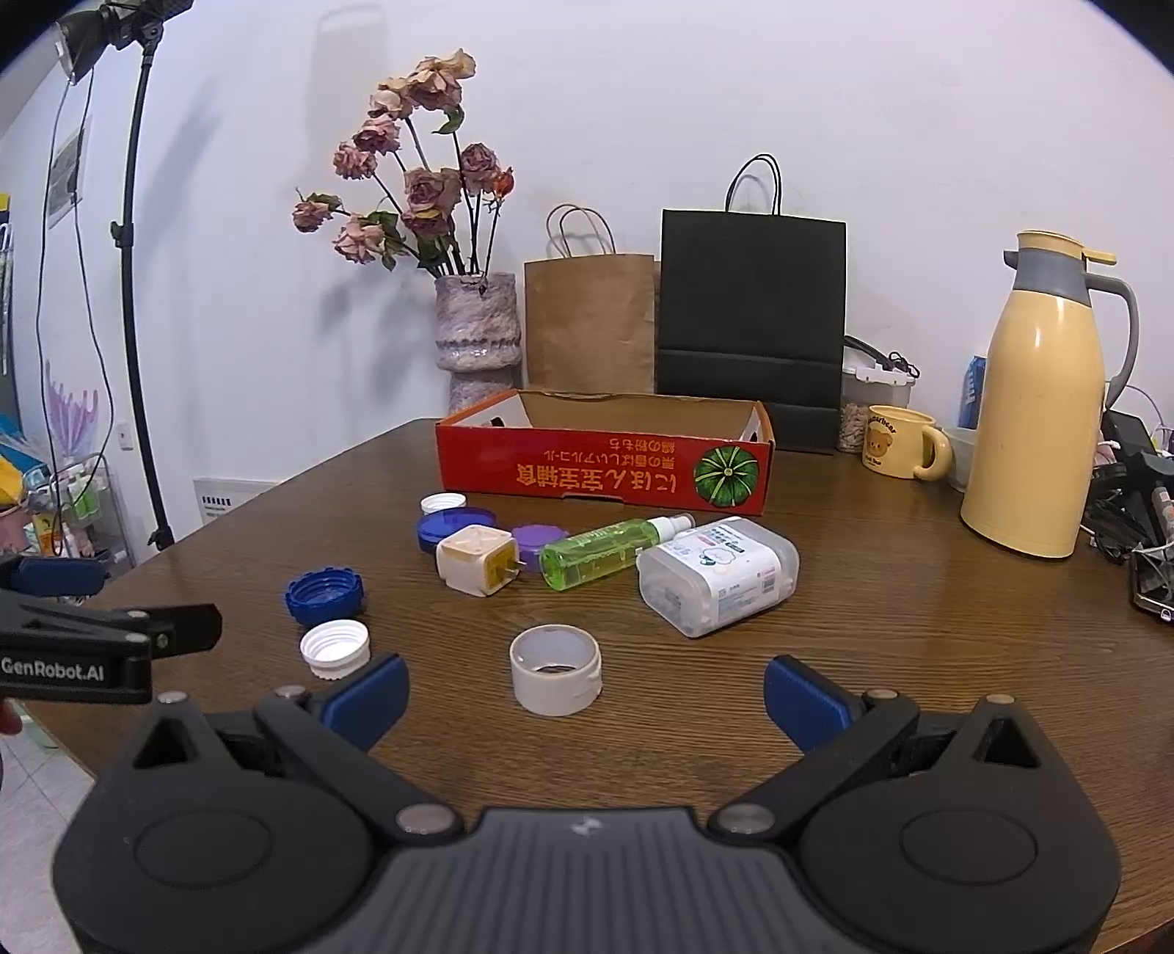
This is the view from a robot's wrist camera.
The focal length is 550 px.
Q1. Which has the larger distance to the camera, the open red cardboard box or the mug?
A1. mug

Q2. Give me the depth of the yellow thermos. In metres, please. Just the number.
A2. 0.366

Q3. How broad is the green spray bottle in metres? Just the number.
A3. 0.033

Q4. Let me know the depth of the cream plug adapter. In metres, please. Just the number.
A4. 0.349

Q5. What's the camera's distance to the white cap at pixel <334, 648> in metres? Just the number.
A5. 0.276

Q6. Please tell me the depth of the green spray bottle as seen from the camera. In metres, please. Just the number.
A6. 0.371

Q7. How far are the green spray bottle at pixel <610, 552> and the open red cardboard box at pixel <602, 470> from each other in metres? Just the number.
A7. 0.153

